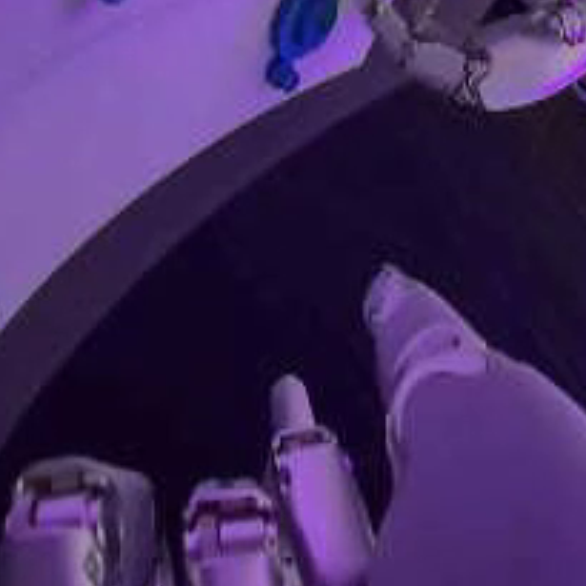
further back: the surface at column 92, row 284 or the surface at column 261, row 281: The surface at column 261, row 281.
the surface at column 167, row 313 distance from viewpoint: 35.6 centimetres.
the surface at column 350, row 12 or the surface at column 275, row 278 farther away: The surface at column 275, row 278.
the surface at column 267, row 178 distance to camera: 44.5 centimetres.
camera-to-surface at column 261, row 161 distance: 43.5 centimetres.
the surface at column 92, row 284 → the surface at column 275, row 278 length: 19.2 centimetres.
